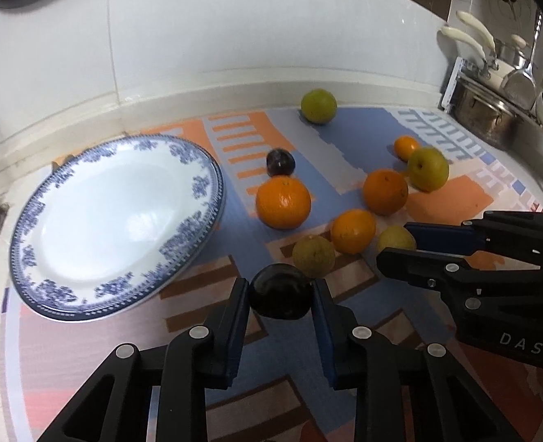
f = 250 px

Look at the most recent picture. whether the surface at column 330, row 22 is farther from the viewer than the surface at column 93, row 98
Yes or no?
Yes
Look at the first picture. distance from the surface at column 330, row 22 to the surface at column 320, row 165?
I get 25.8 centimetres.
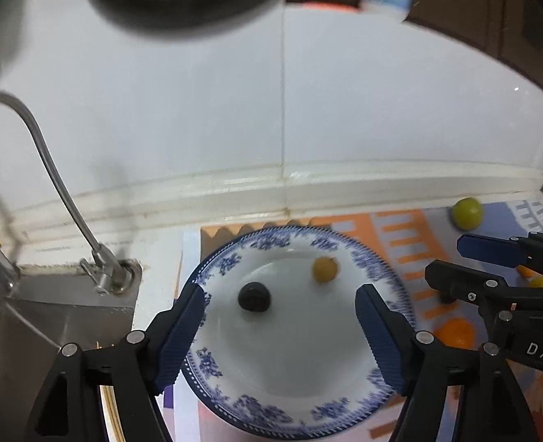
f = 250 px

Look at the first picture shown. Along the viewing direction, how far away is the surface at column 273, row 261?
Estimated at 16.9 centimetres.
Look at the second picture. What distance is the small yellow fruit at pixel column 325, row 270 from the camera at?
The depth is 23.3 centimetres.
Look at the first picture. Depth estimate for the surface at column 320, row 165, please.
It's 25.5 centimetres away.
